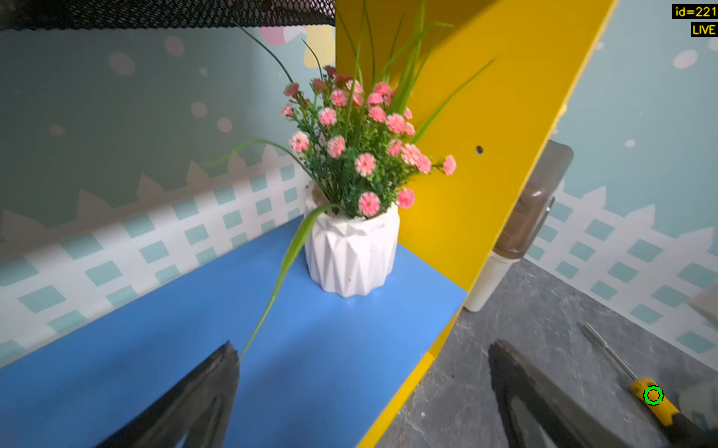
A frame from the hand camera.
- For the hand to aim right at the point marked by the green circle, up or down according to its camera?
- Down.
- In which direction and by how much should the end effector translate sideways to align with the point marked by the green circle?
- 351 mm right.
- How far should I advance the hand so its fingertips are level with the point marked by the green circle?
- 116 mm.
